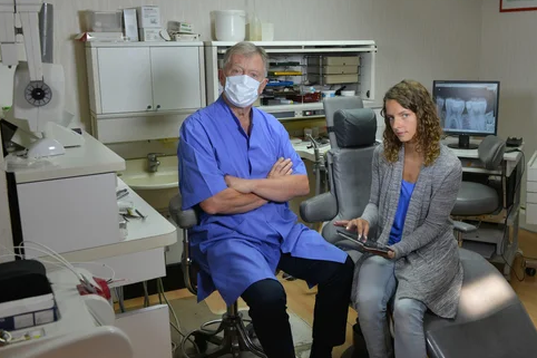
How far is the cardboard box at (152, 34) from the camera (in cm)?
319.5
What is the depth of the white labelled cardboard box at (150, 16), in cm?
318.8
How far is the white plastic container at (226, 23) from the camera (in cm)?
341.0
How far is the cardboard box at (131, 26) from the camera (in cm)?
317.0
